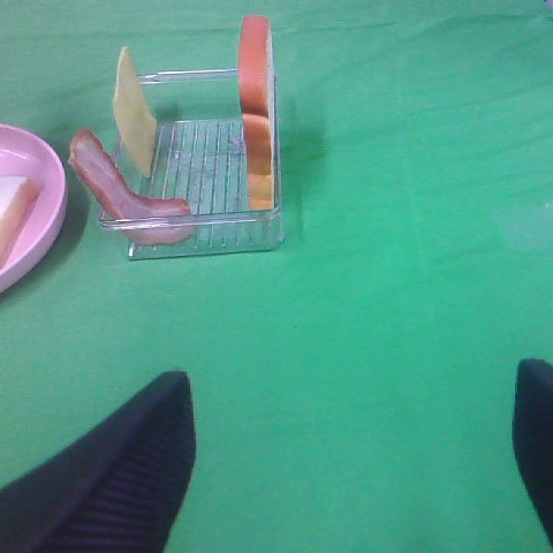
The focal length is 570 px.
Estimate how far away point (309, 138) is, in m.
0.553
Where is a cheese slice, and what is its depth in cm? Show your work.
Position in the image: (135, 120)
Opposite edges: (117, 63), (150, 168)
Apparent span = √((150 − 117)² + (168 − 63)²) = 110 px
Physical span ≈ 9.2 cm
Depth = focal length × physical span / apparent span = 570 × 9.2 / 110 = 47.7 cm
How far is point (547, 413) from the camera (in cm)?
10.3
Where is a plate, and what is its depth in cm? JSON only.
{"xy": [9, 150], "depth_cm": 51.5}
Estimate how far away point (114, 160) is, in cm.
49.2
